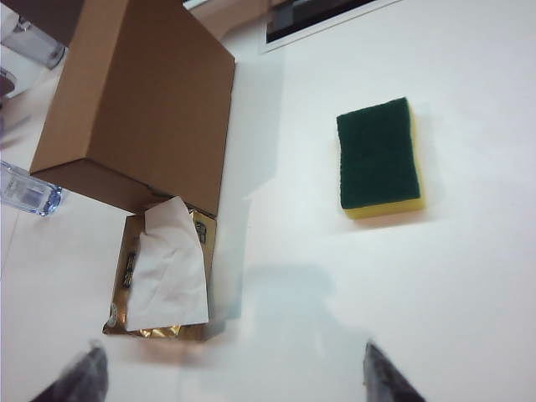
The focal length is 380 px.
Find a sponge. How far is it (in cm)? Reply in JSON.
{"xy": [378, 154], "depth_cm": 35.3}
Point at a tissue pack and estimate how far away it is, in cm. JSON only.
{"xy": [164, 275], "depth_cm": 39.1}
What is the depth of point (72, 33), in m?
0.687
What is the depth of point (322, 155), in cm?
41.7
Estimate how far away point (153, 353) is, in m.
0.438
